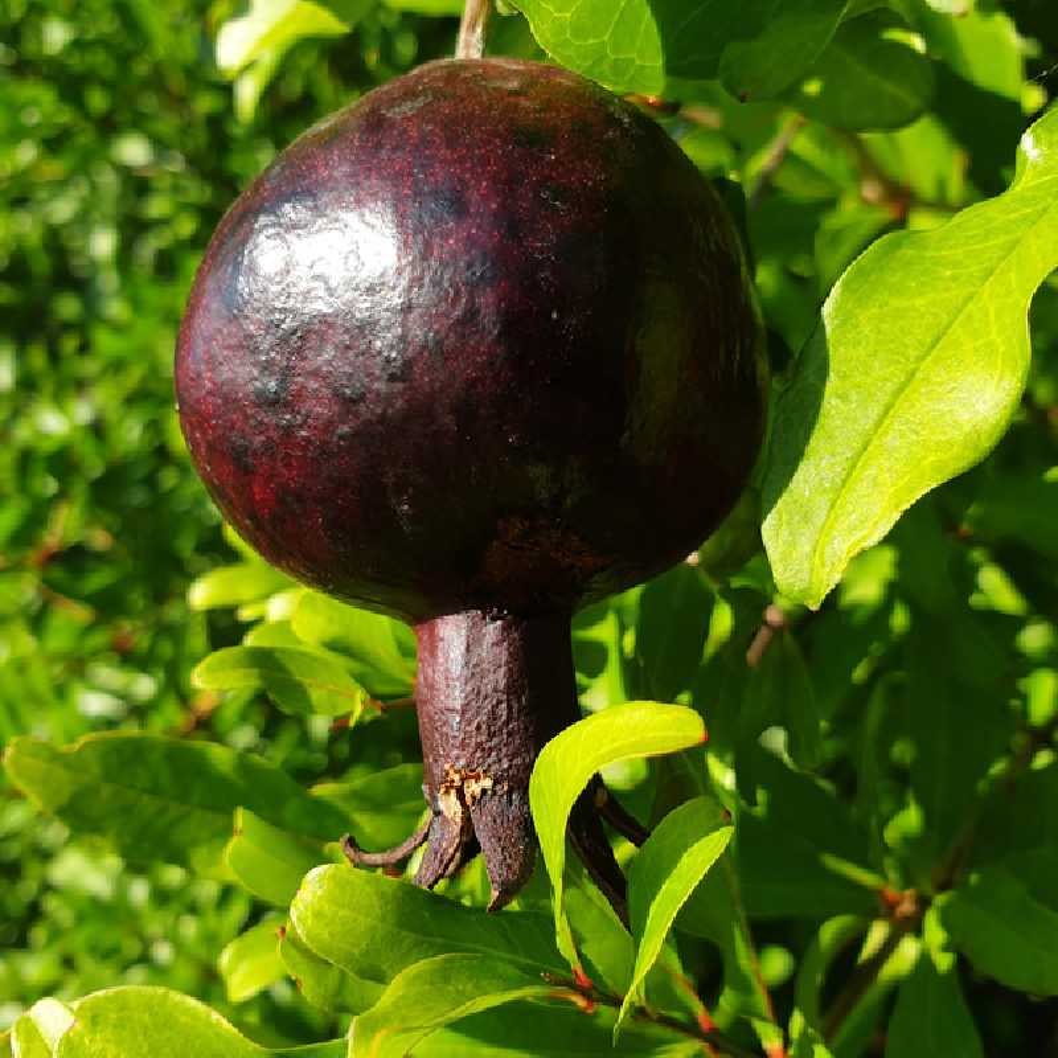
Please tell me the depth of the sunlit leaf located at column 585, row 763 as seen from the camera.
[A] 13.5 cm
[B] 20.7 cm
[C] 8.8 cm
B
Tell me if the spot at pixel column 611, row 4 is nearer to the camera than 10 cm.
[A] Yes
[B] No
B
How much distance separates the camera from the dark red pomegranate located at column 480, row 397?
[A] 11.9 cm
[B] 39.2 cm
[C] 21.6 cm
[D] 6.6 cm
C
